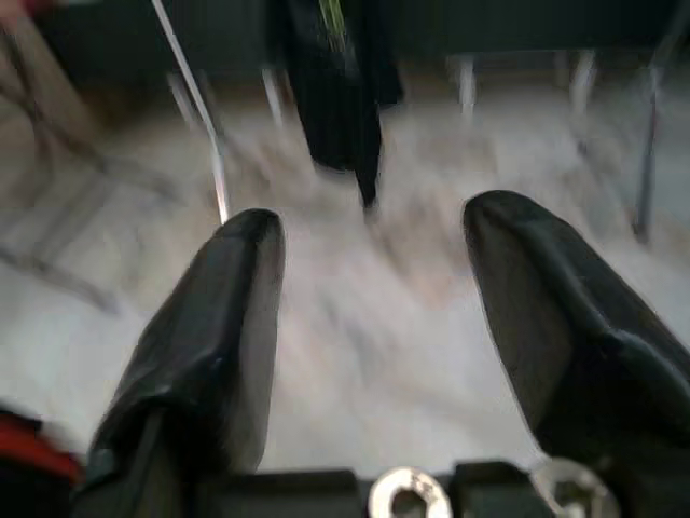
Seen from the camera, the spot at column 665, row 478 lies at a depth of six centimetres.
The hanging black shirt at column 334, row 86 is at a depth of ninety-three centimetres.
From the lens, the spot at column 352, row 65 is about ninety-one centimetres away.
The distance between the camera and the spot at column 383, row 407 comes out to ninety centimetres.
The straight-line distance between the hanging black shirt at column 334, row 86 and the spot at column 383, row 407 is sixty-eight centimetres.
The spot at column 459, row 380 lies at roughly ninety-one centimetres from the camera.
